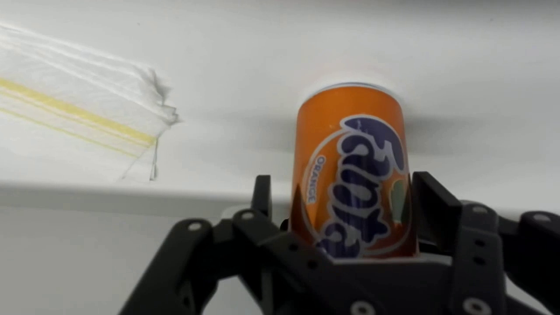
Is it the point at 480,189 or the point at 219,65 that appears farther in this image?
the point at 480,189

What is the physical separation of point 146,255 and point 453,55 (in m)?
0.375

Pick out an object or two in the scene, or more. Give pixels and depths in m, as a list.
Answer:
- orange can [350, 166]: 0.135 m
- shelf [227, 144]: 0.223 m

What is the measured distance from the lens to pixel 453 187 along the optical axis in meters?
0.256

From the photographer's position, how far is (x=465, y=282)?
7.6cm

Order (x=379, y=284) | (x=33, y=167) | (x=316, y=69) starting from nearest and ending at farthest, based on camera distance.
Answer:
1. (x=379, y=284)
2. (x=316, y=69)
3. (x=33, y=167)

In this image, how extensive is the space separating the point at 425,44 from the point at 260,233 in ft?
0.339

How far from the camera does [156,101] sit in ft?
0.598

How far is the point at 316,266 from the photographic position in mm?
84

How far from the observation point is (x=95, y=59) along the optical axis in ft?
0.517

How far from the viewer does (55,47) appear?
6.02 inches

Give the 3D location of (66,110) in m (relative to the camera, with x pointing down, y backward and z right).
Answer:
(-0.027, -0.197, -0.134)

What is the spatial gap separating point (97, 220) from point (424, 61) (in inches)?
16.15

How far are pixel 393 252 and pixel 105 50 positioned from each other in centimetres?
15.8

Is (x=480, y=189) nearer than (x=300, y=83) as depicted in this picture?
No

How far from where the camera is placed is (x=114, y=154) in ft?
0.812

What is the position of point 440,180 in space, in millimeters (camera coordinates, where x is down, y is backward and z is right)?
(21, -246, 122)

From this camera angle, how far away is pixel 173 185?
0.989ft
